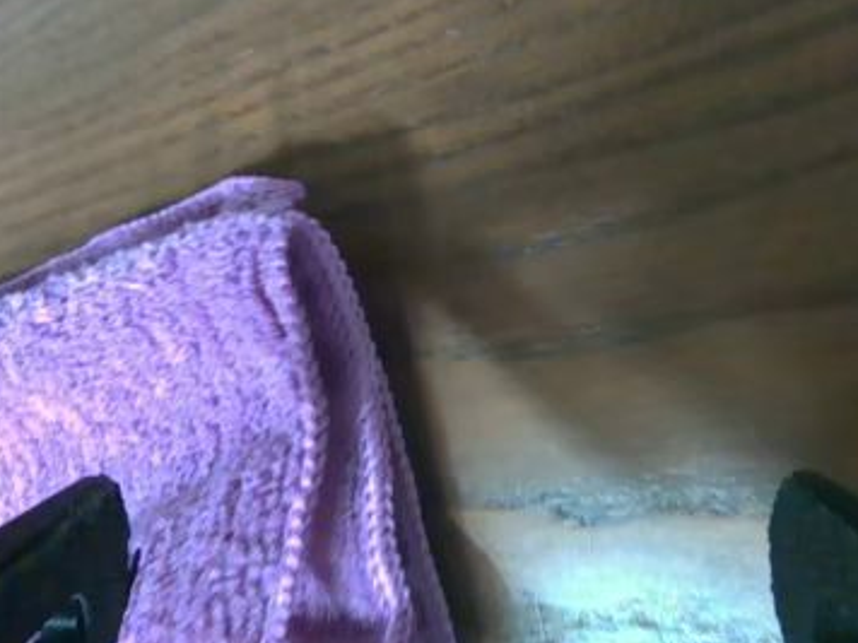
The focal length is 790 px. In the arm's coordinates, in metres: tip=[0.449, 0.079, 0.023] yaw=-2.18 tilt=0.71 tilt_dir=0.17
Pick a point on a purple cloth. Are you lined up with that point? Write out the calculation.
Purple cloth: pixel (165, 364)
Spot straight below the gripper: (548, 482)
Offset right in the picture ≈ -0.076 m
Offset up in the picture ≈ 0.016 m
Picture right, in the arm's axes = (cos(yaw), sin(yaw)) = (cos(-2.18), sin(-2.18)) = (-0.572, -0.820)
Picture up, in the arm's axes = (-sin(yaw), cos(yaw)) = (0.820, -0.572)
Move = offset right * picture right + offset up * picture up = -0.076 * (-0.572, -0.820) + 0.016 * (0.820, -0.572) = (0.057, 0.053) m
Goal = tip + move = (0.449, 0.079) + (0.057, 0.053) = (0.506, 0.132) m
Distance to move = sqrt(0.057^2 + 0.053^2) = 0.078 m
Lined up (within 0.02 m)? 0.078 >= 0.02, so no
